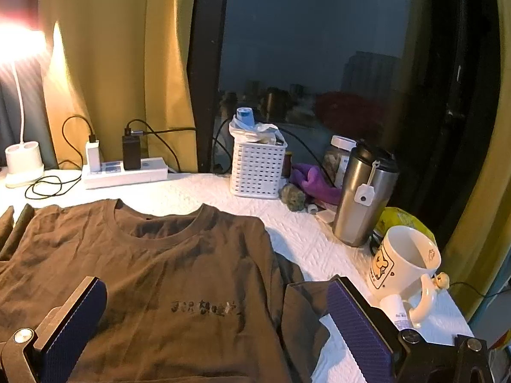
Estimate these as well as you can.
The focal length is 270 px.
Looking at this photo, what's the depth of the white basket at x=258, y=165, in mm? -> 491
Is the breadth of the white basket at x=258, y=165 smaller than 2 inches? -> no
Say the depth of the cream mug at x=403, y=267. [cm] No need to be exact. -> 27
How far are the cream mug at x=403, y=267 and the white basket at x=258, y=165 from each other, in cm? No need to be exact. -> 31
